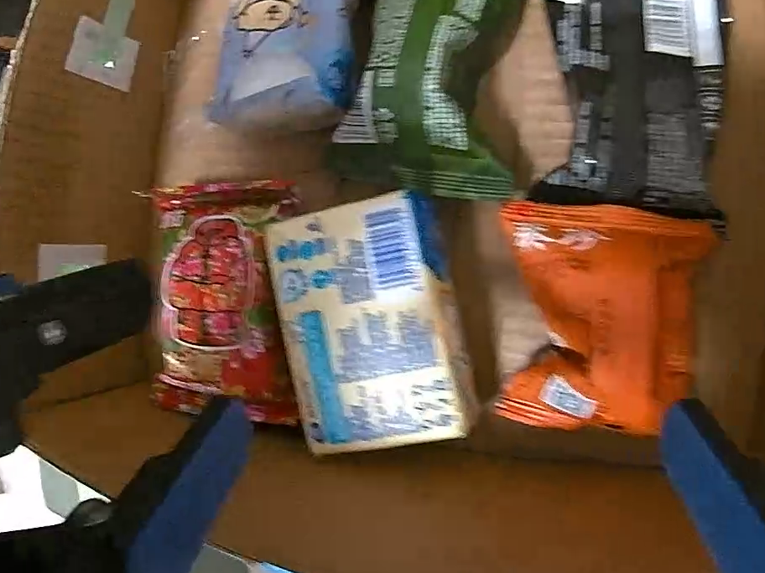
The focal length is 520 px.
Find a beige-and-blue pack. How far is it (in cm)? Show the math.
Pixel: (366, 317)
Edges: (344, 205), (397, 446)
Size in pixels = sqrt((397 - 344)^2 + (446 - 205)^2) = 247 px
True size: about 9.3 cm
Depth = focal length * true size / size in pixels = 520 * 9.3 / 247 = 19.6 cm
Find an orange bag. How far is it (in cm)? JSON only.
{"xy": [609, 308], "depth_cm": 16.3}
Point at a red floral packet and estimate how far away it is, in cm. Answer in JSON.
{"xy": [214, 299], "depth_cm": 21.4}
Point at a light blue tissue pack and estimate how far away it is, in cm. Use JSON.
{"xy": [288, 23], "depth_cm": 20.2}
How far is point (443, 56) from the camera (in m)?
0.182
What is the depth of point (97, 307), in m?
0.100
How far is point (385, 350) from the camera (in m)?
0.184
